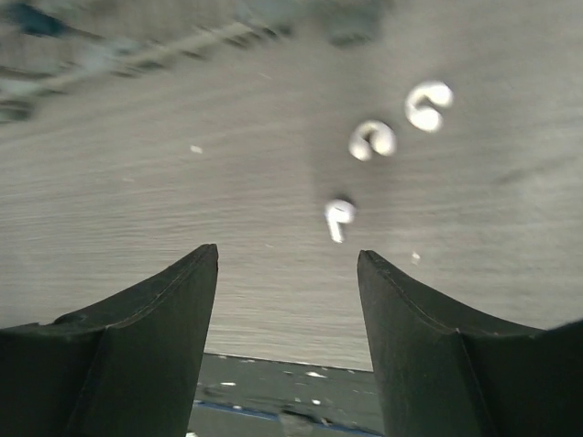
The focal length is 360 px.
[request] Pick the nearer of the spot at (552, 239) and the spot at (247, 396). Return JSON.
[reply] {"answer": "spot at (552, 239)"}
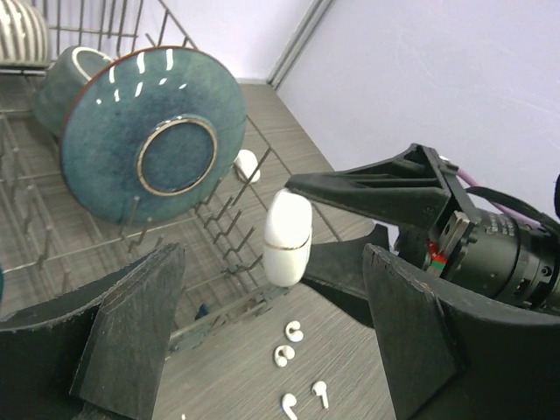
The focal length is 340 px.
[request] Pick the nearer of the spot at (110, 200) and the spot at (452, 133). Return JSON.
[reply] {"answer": "spot at (110, 200)"}
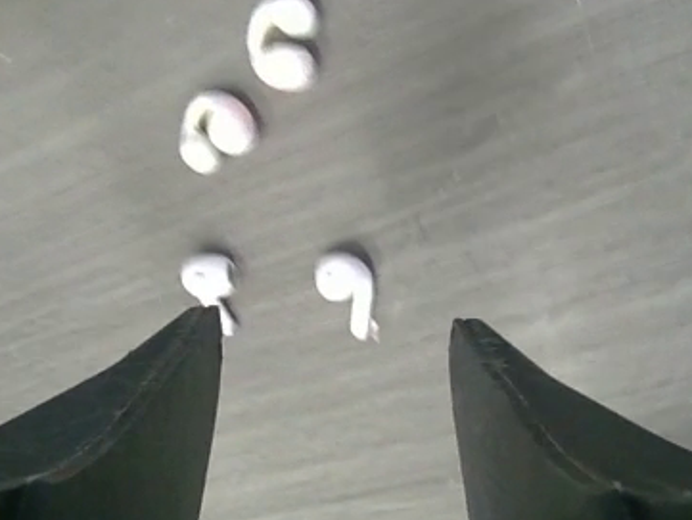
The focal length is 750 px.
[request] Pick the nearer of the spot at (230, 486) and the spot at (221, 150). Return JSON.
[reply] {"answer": "spot at (221, 150)"}
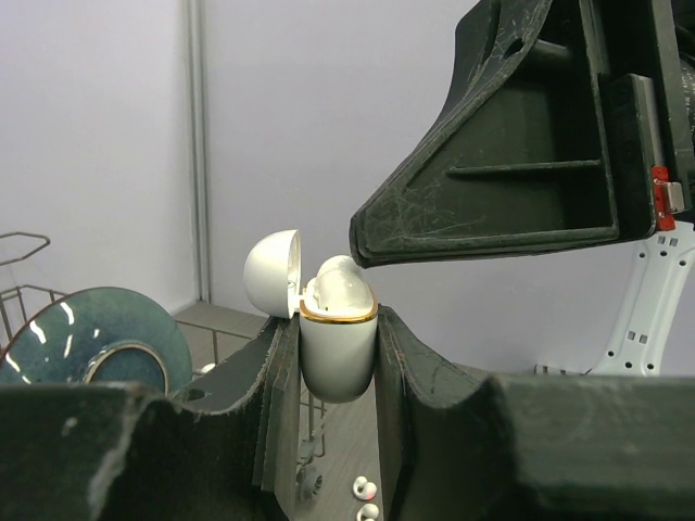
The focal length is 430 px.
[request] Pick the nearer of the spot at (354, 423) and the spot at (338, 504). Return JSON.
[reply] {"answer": "spot at (338, 504)"}
